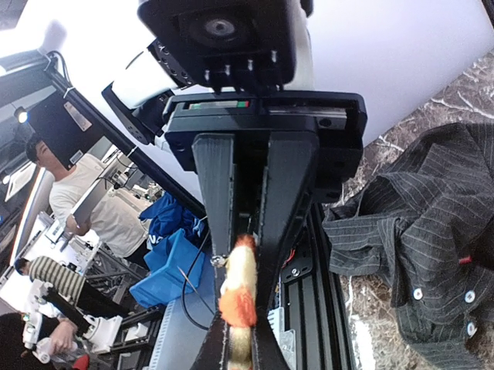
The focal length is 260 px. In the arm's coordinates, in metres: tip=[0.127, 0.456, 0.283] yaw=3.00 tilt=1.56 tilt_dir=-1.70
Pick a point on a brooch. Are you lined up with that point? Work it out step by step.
Brooch: pixel (239, 293)
Going straight down, the gripper lands: below the picture
Error right in the picture ~ 0.012 m
Error up in the picture ~ -0.002 m
Picture right, in the arm's axes = (cos(yaw), sin(yaw)) = (cos(3.00), sin(3.00)) = (-0.990, 0.141)
Picture up, in the arm's axes = (-sin(yaw), cos(yaw)) = (-0.141, -0.990)
Move = error right * picture right + error up * picture up = 0.012 * (-0.990, 0.141) + (-0.002) * (-0.141, -0.990) = (-0.012, 0.004) m
New position = tip + move = (0.127, 0.456) + (-0.012, 0.004) = (0.115, 0.460) m
Distance to move = sqrt((-0.012)**2 + 0.004**2) = 0.013 m
Lined up (within 0.02 m)? 0.013 < 0.02, so yes
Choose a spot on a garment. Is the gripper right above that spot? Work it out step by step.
Garment: pixel (417, 231)
Going straight down, the gripper lands: below the picture
Error right in the picture ~ 0.099 m
Error up in the picture ~ 0.118 m
Picture right, in the arm's axes = (cos(yaw), sin(yaw)) = (cos(3.00), sin(3.00)) = (-0.990, 0.141)
Picture up, in the arm's axes = (-sin(yaw), cos(yaw)) = (-0.141, -0.990)
Move = error right * picture right + error up * picture up = 0.099 * (-0.990, 0.141) + 0.118 * (-0.141, -0.990) = (-0.115, -0.103) m
New position = tip + move = (0.127, 0.456) + (-0.115, -0.103) = (0.012, 0.353) m
Distance to move = sqrt((-0.115)**2 + (-0.103)**2) = 0.154 m
Lined up (within 0.02 m)? 0.154 >= 0.02, so no
